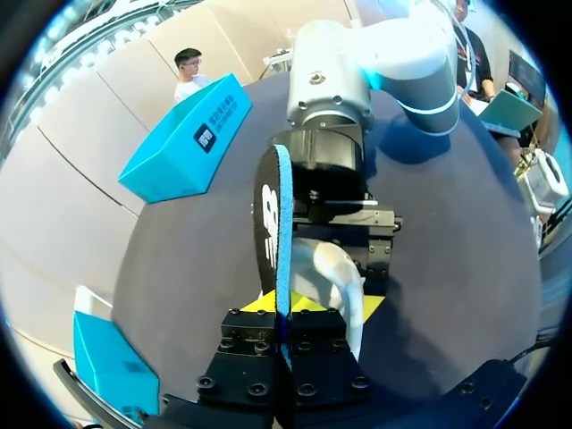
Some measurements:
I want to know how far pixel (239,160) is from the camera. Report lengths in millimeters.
Pixel (239,160) sits about 391 mm away.

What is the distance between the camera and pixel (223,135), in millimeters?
422 mm or so.

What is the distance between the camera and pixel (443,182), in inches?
It's 7.9 in away.

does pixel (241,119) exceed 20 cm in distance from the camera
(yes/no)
yes

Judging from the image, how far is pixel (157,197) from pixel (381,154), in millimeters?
About 538 mm apart.

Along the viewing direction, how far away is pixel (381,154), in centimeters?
Close to 26.5 cm.

